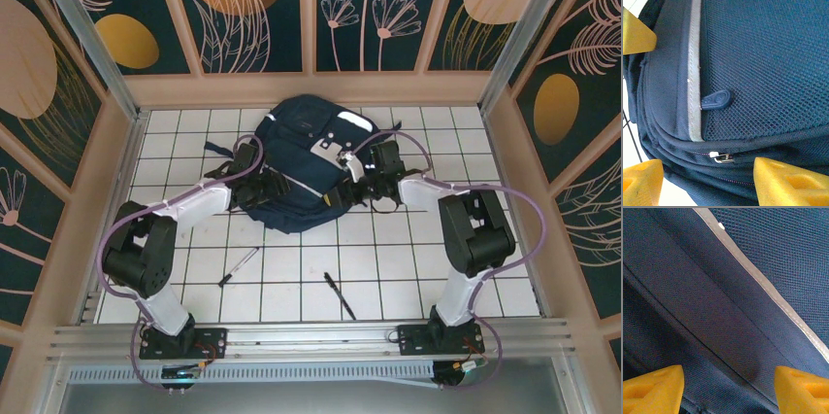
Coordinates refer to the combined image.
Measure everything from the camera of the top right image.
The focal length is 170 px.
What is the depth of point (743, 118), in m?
0.107
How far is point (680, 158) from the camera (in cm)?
13.9
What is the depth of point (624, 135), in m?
0.269
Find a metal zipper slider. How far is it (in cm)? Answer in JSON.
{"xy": [721, 157], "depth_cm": 11.7}
